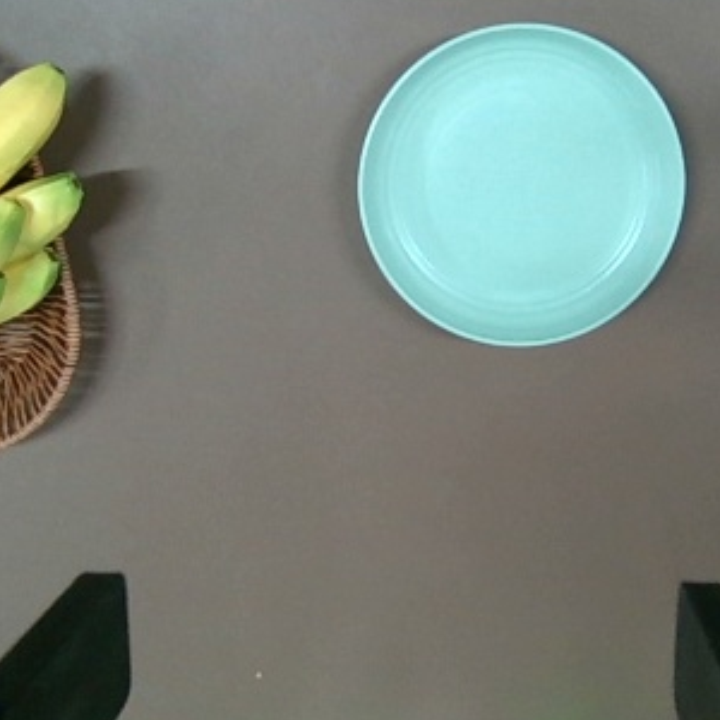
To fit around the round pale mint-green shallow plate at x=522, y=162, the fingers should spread twenty centimetres.
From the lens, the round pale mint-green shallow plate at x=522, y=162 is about fifty-eight centimetres away.
